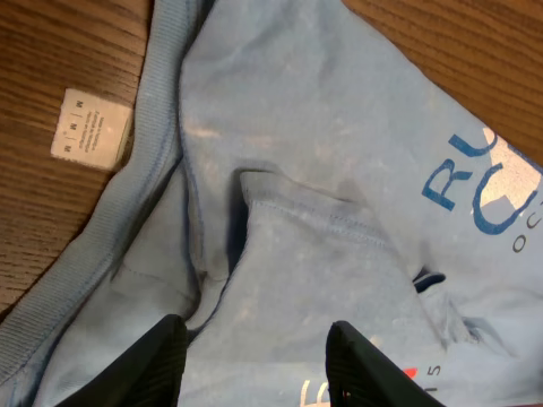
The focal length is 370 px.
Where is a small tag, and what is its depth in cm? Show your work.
Position in the image: (95, 119)
Edge pixels: (83, 163), (101, 99)
Span in the image = sqrt((101 - 83)**2 + (163 - 99)**2) = 66 px
True span ~ 2.6 cm
Depth = focal length * true span / span in the image = 370 * 2.6 / 66 = 14.6 cm
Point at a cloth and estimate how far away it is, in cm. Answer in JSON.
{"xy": [387, 190], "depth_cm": 20.3}
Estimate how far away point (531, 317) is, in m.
0.30
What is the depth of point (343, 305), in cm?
18.4
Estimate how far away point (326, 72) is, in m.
0.17
